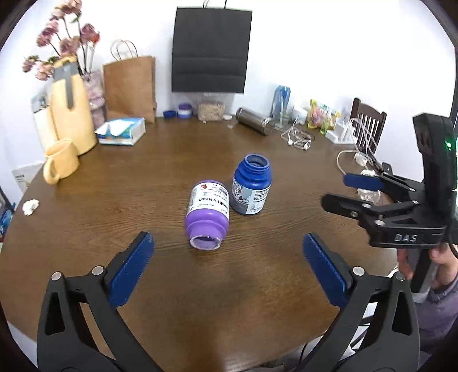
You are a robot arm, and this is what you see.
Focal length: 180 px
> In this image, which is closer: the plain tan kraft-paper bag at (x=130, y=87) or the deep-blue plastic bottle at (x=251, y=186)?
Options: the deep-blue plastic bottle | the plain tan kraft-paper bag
the deep-blue plastic bottle
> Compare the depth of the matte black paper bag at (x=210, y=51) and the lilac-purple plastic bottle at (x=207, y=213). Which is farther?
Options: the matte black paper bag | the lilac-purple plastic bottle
the matte black paper bag
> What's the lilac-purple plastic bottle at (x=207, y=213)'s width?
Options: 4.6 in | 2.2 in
2.2 in
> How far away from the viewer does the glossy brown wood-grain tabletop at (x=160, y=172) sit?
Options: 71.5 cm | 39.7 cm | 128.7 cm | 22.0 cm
39.7 cm
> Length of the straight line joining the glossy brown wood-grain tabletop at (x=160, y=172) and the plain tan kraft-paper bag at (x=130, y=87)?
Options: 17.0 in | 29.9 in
17.0 in
